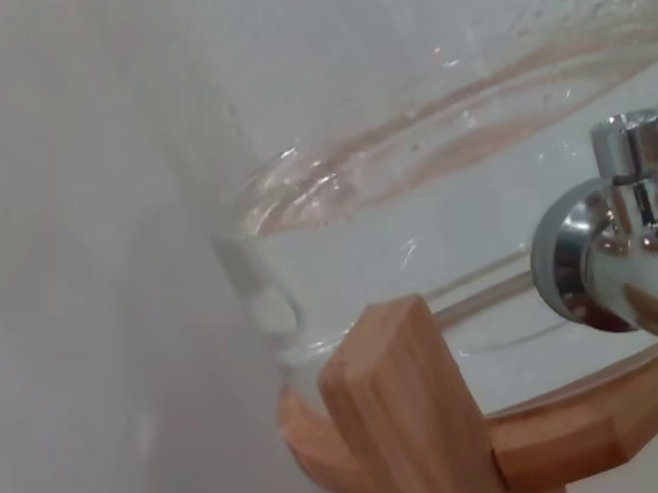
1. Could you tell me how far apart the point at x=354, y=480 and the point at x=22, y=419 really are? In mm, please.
145
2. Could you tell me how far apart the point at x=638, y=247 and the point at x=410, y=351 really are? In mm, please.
48
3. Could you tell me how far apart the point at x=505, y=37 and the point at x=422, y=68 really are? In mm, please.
21
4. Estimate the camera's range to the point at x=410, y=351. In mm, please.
209
